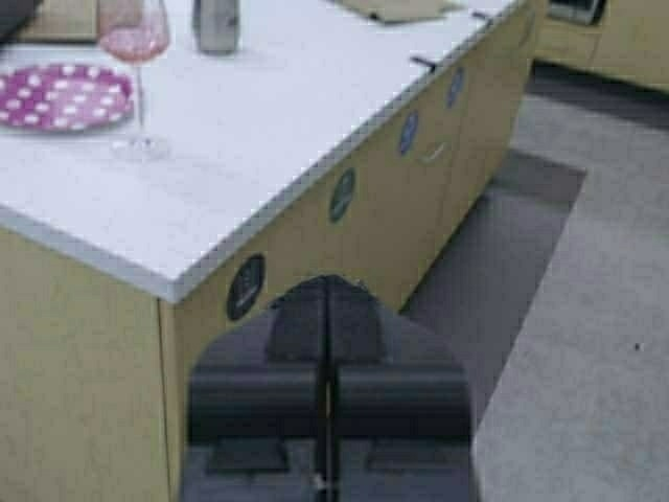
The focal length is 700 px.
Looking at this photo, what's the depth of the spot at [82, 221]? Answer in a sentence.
The camera sees the spot at [82, 221] at a depth of 727 millimetres.
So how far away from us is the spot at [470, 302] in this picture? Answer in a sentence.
The spot at [470, 302] has a depth from the camera of 2014 millimetres.
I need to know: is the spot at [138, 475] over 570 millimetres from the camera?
yes
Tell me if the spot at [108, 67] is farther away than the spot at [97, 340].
yes
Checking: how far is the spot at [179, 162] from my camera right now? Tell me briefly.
The camera depth at the spot at [179, 162] is 844 millimetres.
